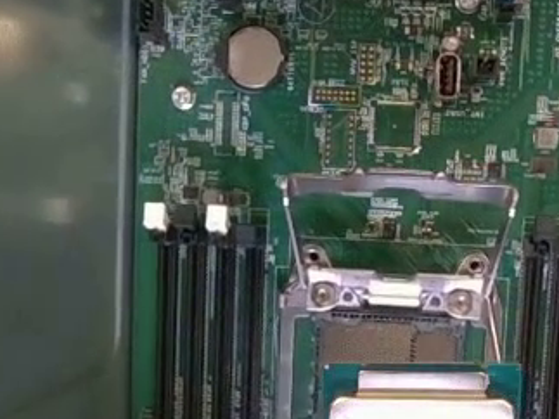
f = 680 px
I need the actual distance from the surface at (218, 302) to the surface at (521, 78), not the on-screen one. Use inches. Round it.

It's about 5 inches.

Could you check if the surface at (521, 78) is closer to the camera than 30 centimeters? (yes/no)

yes

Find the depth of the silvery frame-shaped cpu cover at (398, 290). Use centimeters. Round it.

22 centimeters or so.

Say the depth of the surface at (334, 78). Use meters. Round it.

0.23 meters from the camera.

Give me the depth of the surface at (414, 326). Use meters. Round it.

About 0.22 meters.

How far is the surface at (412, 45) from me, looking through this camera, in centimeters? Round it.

23 centimeters.

